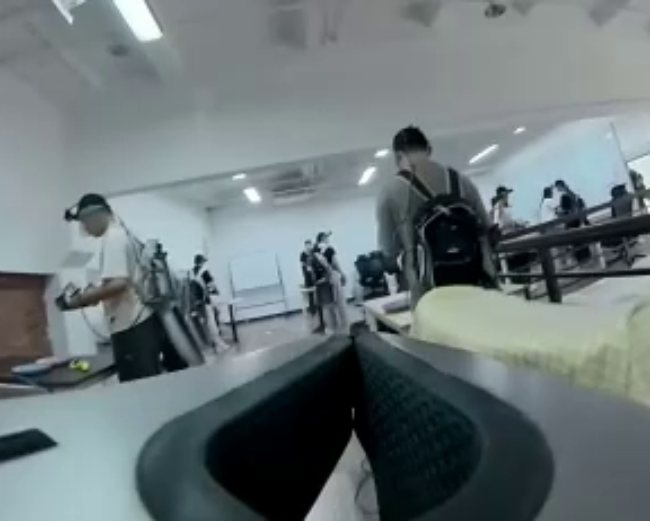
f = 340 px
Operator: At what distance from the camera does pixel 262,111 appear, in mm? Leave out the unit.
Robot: 3276
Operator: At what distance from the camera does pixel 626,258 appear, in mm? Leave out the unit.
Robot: 3653
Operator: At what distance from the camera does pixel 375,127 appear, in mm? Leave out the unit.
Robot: 3384
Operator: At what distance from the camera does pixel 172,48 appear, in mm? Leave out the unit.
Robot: 2715
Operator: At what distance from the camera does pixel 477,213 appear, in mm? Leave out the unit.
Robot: 1398
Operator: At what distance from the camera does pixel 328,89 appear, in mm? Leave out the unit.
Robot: 3330
